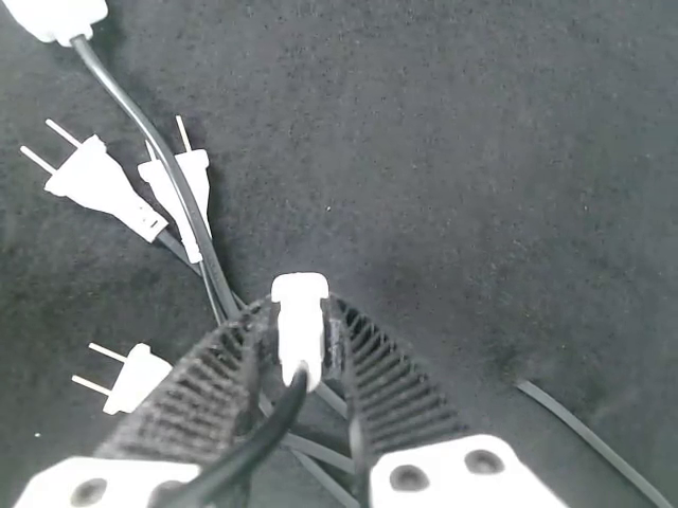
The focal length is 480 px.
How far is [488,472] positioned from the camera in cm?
7.8

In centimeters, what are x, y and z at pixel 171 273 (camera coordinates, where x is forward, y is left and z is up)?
(17.8, 6.0, -1.0)

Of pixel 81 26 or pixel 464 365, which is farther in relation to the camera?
pixel 464 365

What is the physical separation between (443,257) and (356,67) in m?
0.082

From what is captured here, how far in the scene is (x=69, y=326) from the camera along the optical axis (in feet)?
0.567

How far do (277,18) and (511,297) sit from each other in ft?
0.468

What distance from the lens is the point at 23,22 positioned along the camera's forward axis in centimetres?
16.2

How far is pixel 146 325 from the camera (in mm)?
176

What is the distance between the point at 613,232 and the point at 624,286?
0.023m

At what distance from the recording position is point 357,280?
0.186 m

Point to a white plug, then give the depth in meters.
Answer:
(299, 323), 0.121 meters

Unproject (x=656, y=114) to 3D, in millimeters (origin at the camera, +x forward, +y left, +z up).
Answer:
(203, -136, 56)

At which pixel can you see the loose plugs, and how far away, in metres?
(89, 176), 0.166 metres

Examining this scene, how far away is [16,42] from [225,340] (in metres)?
0.145

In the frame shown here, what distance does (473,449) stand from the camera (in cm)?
8.0

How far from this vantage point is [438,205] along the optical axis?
19.1 centimetres

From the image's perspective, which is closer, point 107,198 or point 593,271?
point 107,198

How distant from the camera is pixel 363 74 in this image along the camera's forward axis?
189mm

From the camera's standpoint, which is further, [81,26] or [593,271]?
[593,271]
